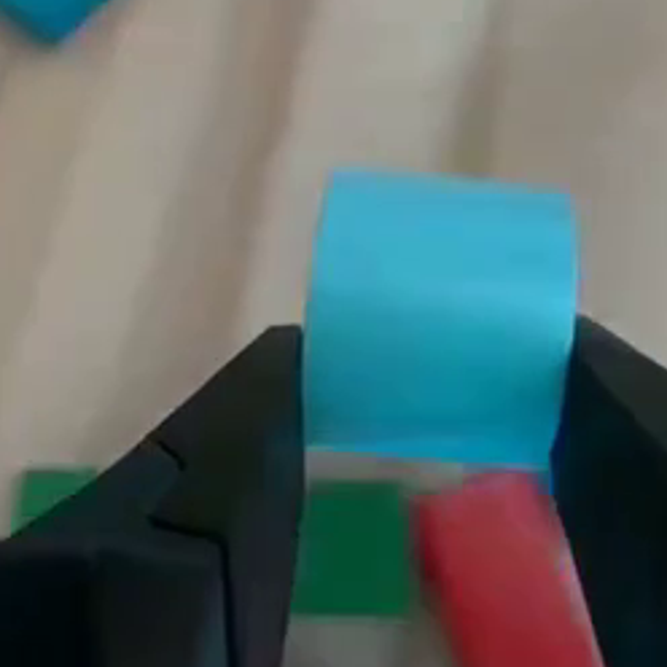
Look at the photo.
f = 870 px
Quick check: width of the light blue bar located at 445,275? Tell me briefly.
Roughly 0.029 m.
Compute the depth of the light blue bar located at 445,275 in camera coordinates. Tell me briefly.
Close to 0.096 m.
